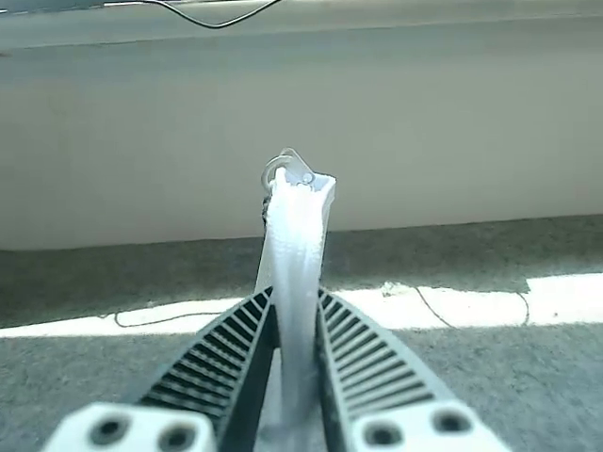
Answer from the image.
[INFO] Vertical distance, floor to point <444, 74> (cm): 19.0
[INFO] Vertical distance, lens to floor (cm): 27.9
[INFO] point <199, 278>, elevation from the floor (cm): 0.0
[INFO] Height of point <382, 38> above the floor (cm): 23.0
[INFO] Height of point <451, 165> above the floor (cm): 8.2
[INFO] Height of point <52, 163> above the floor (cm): 12.9
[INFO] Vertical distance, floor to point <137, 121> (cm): 16.8
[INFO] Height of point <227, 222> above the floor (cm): 3.1
